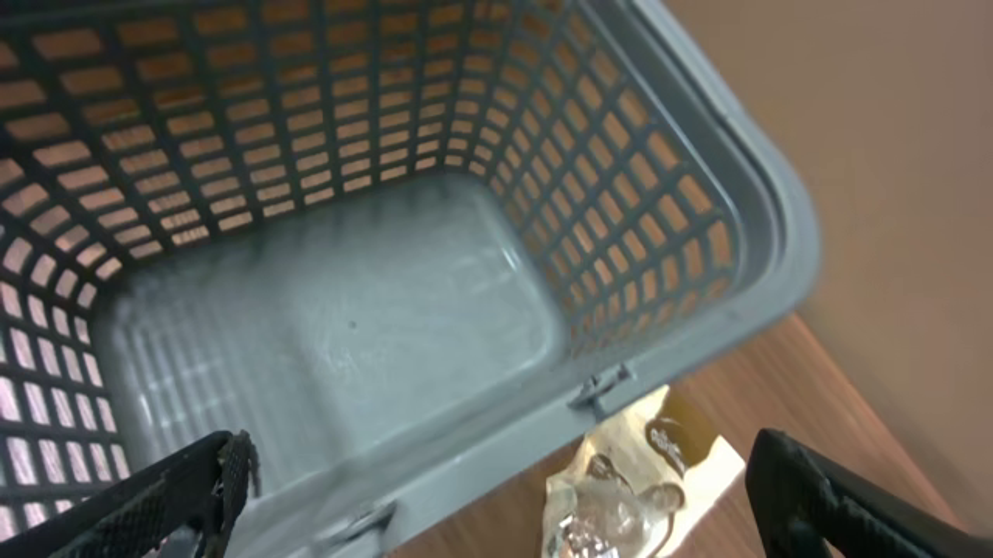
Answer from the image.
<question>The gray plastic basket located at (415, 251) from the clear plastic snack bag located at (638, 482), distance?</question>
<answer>28.8 centimetres</answer>
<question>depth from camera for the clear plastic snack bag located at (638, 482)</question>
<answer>43.8 centimetres</answer>
